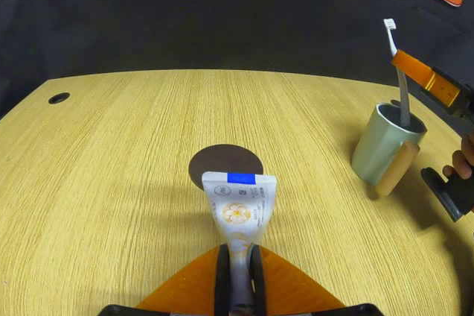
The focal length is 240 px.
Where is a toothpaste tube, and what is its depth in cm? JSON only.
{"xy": [240, 193], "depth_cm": 13.9}
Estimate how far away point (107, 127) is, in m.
0.367
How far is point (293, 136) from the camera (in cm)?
38.2
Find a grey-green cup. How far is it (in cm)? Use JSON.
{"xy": [385, 135], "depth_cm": 26.5}
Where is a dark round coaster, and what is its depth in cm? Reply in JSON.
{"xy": [224, 157], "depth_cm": 32.8}
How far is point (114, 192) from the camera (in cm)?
25.7
